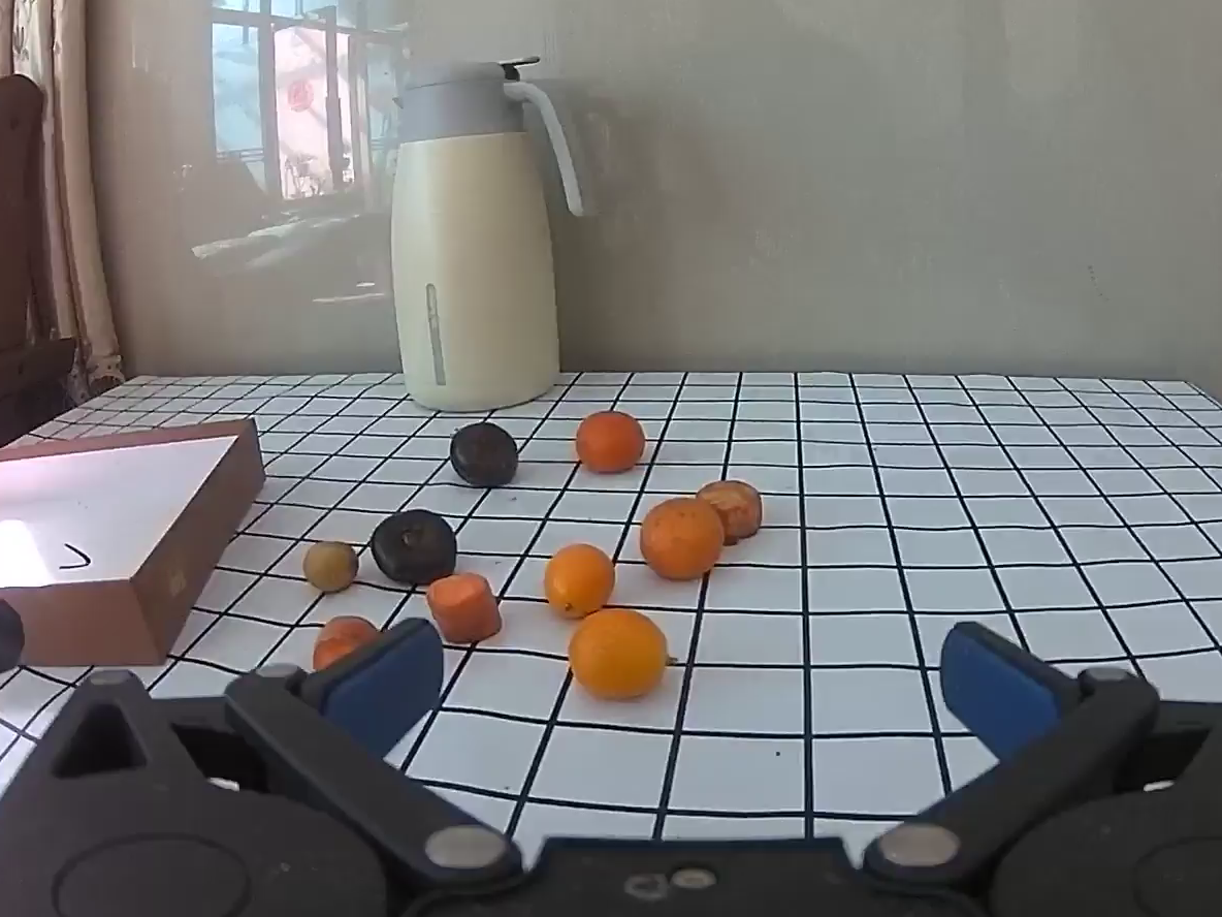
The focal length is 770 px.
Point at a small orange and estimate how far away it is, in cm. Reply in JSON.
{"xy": [619, 655], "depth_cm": 27.3}
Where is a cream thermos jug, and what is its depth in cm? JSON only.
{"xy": [470, 217], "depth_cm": 53.7}
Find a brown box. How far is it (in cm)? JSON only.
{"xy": [103, 538], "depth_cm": 38.1}
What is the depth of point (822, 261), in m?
0.650
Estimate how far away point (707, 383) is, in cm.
63.9
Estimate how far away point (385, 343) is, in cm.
72.3
